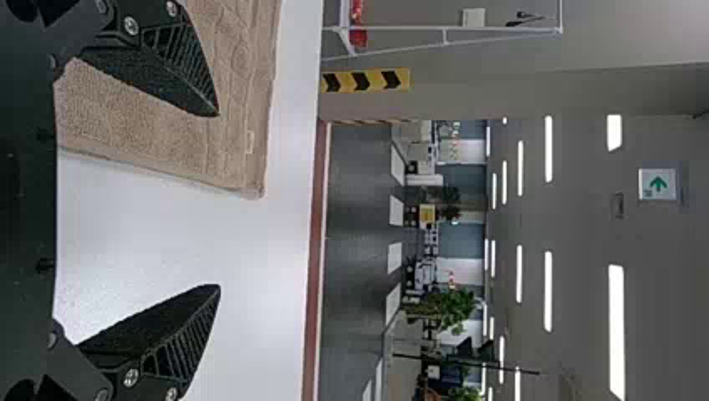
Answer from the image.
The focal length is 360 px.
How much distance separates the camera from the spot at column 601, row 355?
Looks like 3.83 m.

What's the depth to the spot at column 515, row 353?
I'd estimate 8.25 m.

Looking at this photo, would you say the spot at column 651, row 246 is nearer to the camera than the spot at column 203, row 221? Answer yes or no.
No.

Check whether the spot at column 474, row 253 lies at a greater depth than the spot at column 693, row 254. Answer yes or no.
Yes.

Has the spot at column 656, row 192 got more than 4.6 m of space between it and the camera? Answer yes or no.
No.

